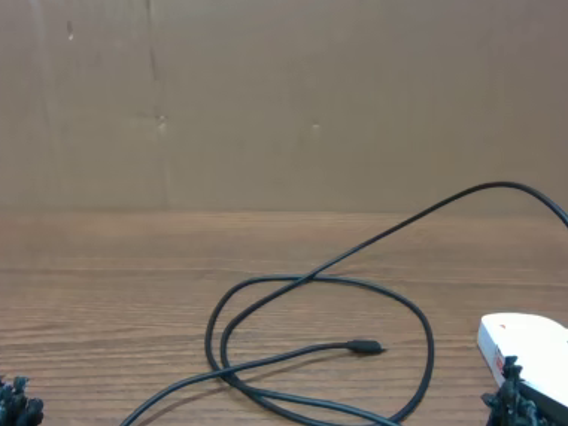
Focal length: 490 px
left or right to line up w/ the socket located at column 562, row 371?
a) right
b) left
a)
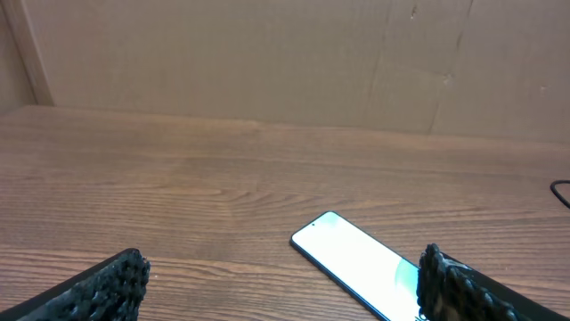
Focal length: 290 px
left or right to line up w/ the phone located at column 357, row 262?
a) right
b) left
a)
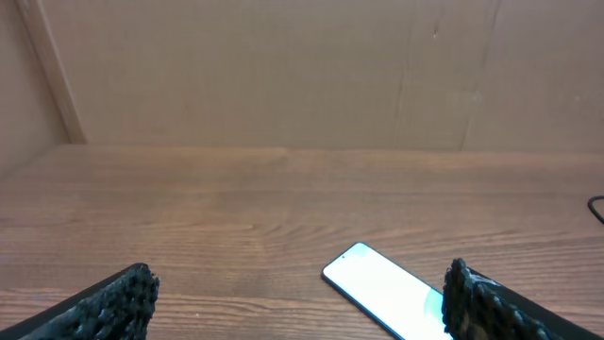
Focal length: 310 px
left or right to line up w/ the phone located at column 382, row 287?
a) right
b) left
a)
